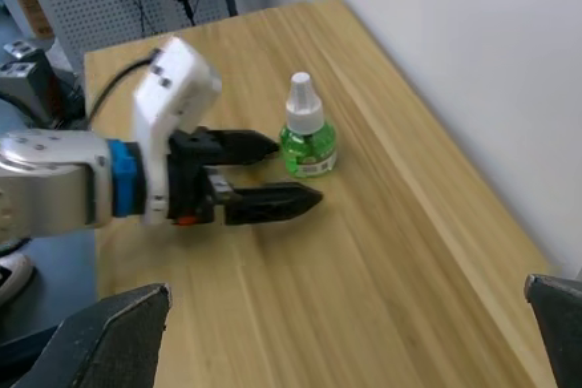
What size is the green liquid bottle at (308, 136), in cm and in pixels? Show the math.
Real size ~ 7.6 cm
Endpoints: (308, 75), (308, 176)
Apparent size = 176 - 75 = 101 px
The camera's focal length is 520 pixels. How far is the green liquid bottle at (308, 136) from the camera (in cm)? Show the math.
Distance = focal length * real size / apparent size = 520 * 7.6 / 101 = 39.1 cm
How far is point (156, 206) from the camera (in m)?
0.335
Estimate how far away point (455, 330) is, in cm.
30.3
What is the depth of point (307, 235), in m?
0.360
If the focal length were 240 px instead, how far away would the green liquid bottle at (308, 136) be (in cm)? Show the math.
Distance = focal length * real size / apparent size = 240 * 7.6 / 101 = 18.1 cm
